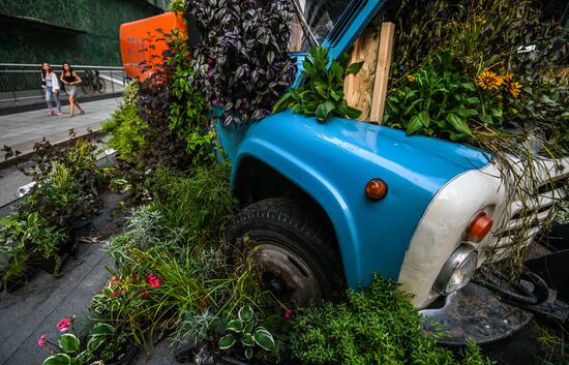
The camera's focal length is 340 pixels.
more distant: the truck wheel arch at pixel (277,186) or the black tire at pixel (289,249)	truck wheel arch
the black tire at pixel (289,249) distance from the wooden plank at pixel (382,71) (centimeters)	96
